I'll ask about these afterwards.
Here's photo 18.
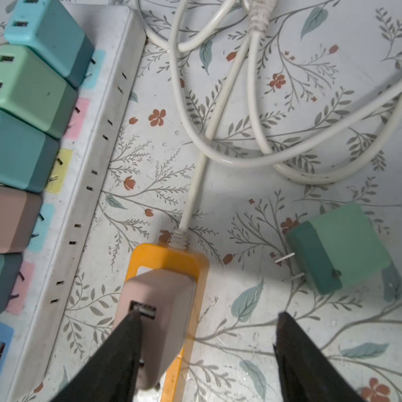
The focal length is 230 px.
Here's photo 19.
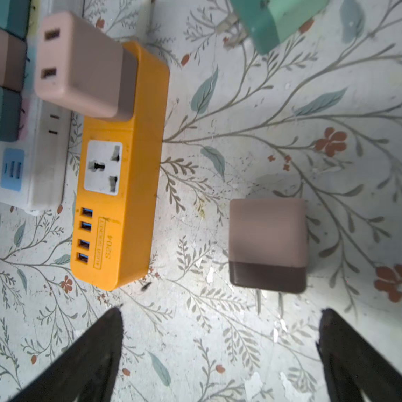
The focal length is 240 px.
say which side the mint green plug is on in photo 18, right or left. left
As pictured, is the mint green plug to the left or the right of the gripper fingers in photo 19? right
